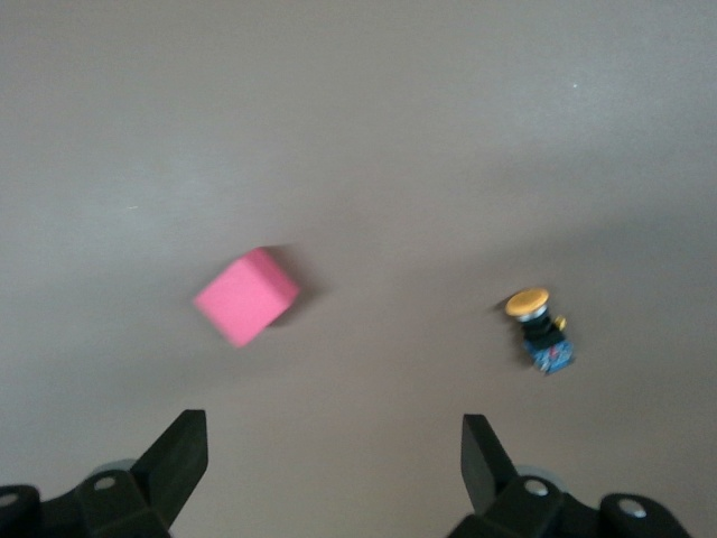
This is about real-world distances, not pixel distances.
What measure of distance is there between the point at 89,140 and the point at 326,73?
0.234 m

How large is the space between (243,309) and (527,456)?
34.0 centimetres

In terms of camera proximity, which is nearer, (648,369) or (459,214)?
(459,214)

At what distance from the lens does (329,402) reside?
0.460 metres

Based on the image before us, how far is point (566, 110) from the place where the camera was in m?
0.393

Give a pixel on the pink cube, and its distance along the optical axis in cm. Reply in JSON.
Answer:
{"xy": [247, 297], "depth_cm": 37.5}

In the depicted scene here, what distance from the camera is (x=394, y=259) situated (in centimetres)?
42.6

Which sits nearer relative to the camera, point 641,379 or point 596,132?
point 596,132

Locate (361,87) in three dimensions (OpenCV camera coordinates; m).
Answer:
(-0.001, -0.169, 0.394)

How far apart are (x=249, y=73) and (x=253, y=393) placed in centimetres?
31.7

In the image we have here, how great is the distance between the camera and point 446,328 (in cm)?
44.0

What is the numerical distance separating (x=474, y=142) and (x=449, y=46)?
87 mm

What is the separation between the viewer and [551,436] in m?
0.463

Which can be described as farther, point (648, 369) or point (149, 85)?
point (648, 369)

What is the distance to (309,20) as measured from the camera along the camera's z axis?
38.3 cm

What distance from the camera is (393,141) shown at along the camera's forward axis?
1.321 ft

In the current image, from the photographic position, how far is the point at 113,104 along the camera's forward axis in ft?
1.318

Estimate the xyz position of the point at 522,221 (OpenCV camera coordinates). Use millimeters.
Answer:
(154, -50, 415)
